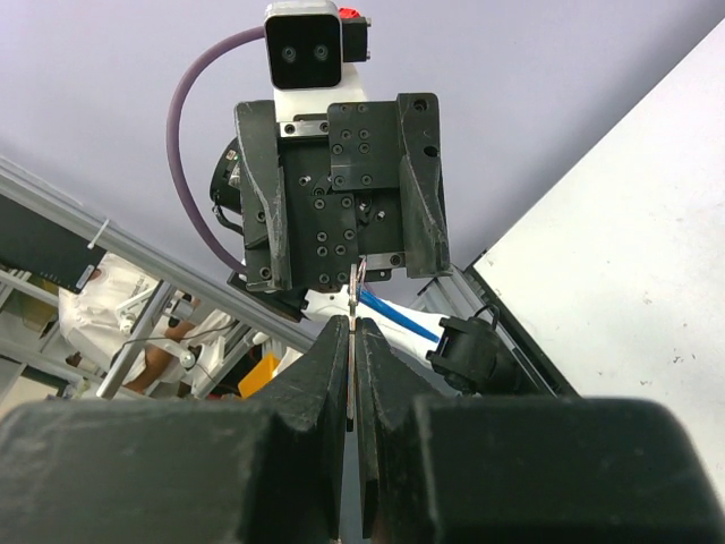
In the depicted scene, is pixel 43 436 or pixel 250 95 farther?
pixel 250 95

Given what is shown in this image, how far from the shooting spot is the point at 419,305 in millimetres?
875

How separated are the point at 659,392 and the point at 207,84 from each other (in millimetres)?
687

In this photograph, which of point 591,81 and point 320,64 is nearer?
point 320,64

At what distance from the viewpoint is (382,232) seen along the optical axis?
0.25m

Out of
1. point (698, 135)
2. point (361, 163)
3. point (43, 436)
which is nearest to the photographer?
point (43, 436)

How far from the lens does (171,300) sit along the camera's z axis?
96.6 cm

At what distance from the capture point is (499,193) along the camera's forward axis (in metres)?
0.82

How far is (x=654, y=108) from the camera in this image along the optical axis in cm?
70.3

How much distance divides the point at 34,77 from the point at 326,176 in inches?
22.15

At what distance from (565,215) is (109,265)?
4.827 feet

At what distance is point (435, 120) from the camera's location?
0.23 meters

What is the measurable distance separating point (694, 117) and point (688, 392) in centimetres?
41.3

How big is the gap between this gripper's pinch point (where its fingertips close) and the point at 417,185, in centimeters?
8.5

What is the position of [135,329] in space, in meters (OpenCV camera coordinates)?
(-0.452, 0.118, 0.891)

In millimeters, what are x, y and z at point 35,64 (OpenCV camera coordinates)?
(-419, -267, 570)

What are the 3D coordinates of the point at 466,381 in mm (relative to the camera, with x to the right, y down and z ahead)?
(129, 135, 543)

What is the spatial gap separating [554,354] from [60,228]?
2.758ft

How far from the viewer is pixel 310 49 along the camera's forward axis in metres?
0.25

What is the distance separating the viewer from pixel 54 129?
0.61 m

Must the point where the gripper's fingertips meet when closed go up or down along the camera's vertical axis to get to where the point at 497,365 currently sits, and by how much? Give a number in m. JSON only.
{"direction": "down", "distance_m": 0.103}

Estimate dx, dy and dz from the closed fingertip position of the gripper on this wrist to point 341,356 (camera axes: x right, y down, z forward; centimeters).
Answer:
(-0.2, 0.3, -3.7)

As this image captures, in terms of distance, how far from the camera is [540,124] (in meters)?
0.77

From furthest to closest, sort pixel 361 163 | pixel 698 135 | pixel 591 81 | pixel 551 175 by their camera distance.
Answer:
1. pixel 551 175
2. pixel 591 81
3. pixel 698 135
4. pixel 361 163

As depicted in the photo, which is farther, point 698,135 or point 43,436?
point 698,135

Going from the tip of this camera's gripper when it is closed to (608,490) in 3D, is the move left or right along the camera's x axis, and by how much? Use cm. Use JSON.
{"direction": "right", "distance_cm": 1.9}

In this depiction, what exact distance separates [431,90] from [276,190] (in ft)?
1.88
